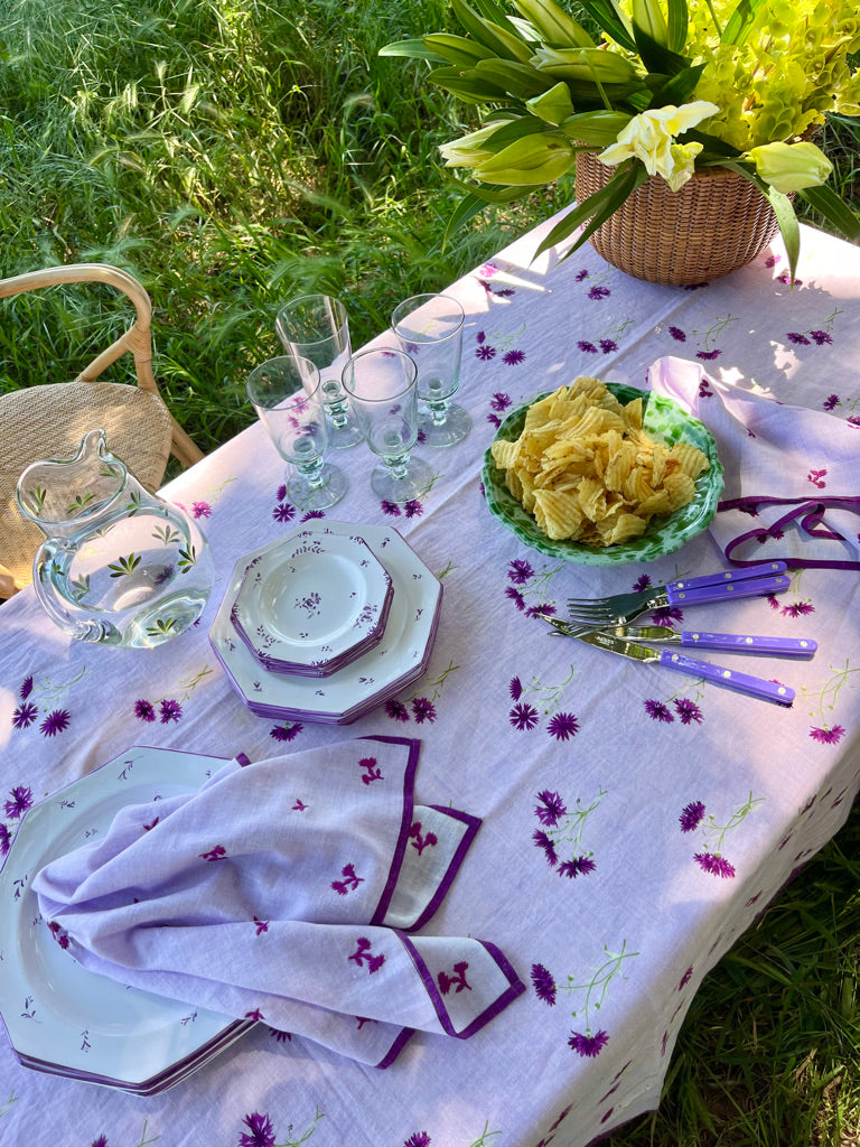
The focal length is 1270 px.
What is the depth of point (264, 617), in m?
1.073
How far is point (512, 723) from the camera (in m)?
1.023
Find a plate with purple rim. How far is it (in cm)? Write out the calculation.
Location: (361, 672)
Endpoints: (239, 696), (440, 591)
Span in pixels = √((440 − 239)² + (696 − 591)²) = 227 px
True span ≈ 18.5 cm
Distance = focal length × true span ÷ span in pixels = 1270 × 18.5 ÷ 227 = 103.5 cm
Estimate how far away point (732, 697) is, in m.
1.012
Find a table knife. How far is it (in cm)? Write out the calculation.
Location: (689, 667)
Endpoints: (547, 618), (793, 699)
Span in pixels = √((793 − 547)² + (699 − 618)²) = 259 px
True span ≈ 20.7 cm
Distance = focal length × true span ÷ span in pixels = 1270 × 20.7 ÷ 259 = 101.5 cm
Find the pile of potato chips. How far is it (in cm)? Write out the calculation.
Location: (594, 466)
Endpoints: (493, 443), (693, 488)
Span in pixels = √((693 − 493)² + (488 − 443)²) = 205 px
True span ≈ 17.1 cm
Distance = focal length × true span ÷ span in pixels = 1270 × 17.1 ÷ 205 = 105.9 cm
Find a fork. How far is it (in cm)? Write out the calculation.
Location: (680, 594)
Endpoints: (568, 615), (785, 576)
Span in pixels = √((785 − 568)² + (615 − 576)²) = 220 px
True span ≈ 18.6 cm
Distance = focal length × true span ÷ span in pixels = 1270 × 18.6 ÷ 220 = 107.4 cm
